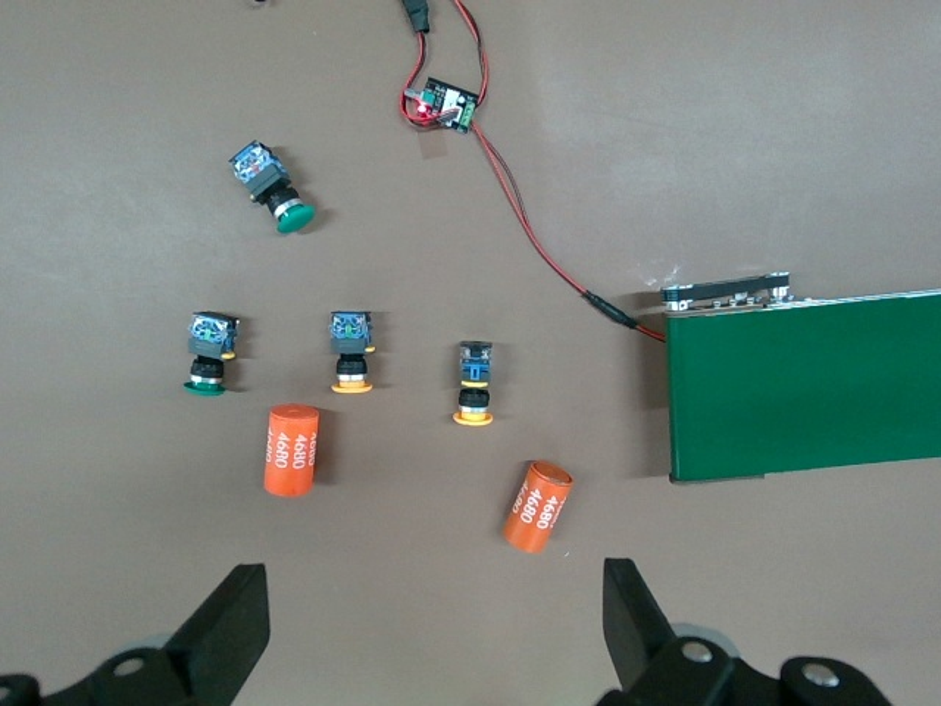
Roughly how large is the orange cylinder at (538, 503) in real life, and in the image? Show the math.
True size ≈ 9.0 cm
Edge pixels: (519, 549), (555, 465)
Apparent size = √((555 − 519)² + (549 − 465)²) = 91 px
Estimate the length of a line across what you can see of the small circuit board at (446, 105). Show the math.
True size ≈ 4.8 cm
Edge pixels: (422, 96), (472, 115)
Apparent size = √((472 − 422)² + (115 − 96)²) = 53 px
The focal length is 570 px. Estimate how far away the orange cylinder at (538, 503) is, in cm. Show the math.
Depth = focal length × true size / apparent size = 570 × 9.0 / 91 = 56.4 cm
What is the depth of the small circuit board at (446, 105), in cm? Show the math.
Depth = focal length × true size / apparent size = 570 × 4.8 / 53 = 51.6 cm
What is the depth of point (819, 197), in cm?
53.1
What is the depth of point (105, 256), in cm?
55.2
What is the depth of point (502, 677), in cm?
63.3
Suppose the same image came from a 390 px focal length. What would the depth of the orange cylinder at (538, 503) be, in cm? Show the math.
Depth = focal length × true size / apparent size = 390 × 9.0 / 91 = 38.6 cm
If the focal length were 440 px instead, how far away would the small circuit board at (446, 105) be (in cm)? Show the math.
Depth = focal length × true size / apparent size = 440 × 4.8 / 53 = 39.8 cm
